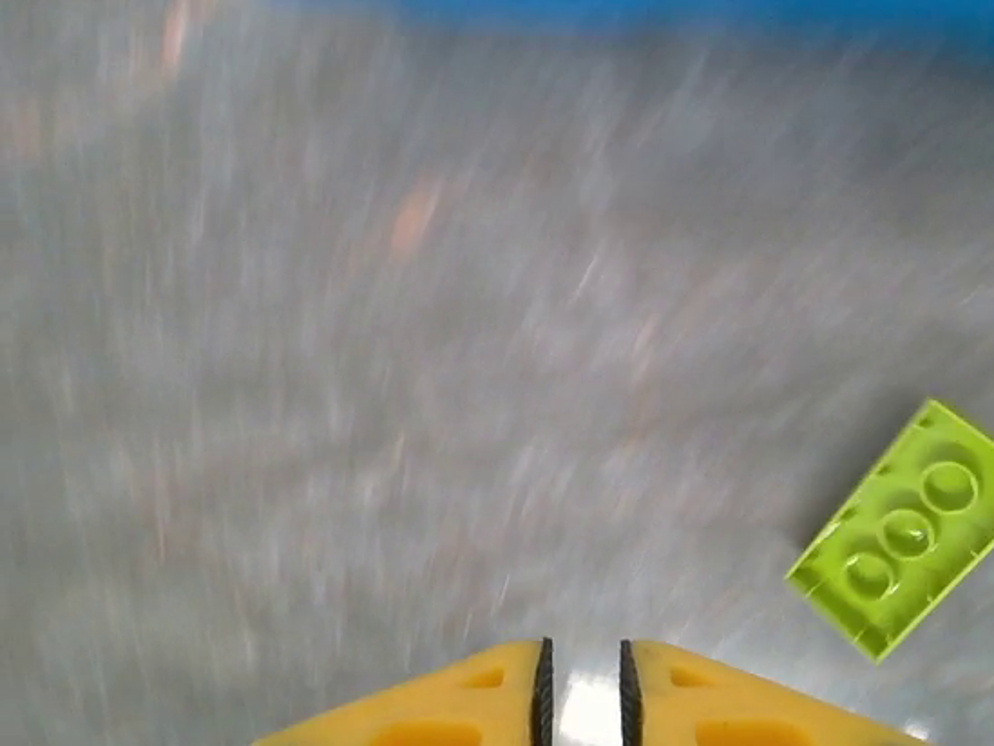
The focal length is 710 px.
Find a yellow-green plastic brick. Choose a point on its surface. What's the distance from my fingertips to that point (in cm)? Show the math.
Where the fingertips would meet: pixel (589, 673), depth ~ 9.3 cm
Yellow-green plastic brick: pixel (947, 493), depth ~ 18.4 cm
Ahead = object depth - fingertip depth = 18.4 - 9.3 = 9.1 cm
Right of the fingertips ~ 9.4 cm
Down from the fingertips ~ -1.3 cm
Distance = sqrt(ahead**2 + right**2 + down**2) = sqrt(9.1**2 + 9.4**2 + (-1.3)**2) = 13.1 cm
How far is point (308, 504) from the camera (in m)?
0.25
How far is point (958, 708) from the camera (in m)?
0.20
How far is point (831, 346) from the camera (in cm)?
20.3
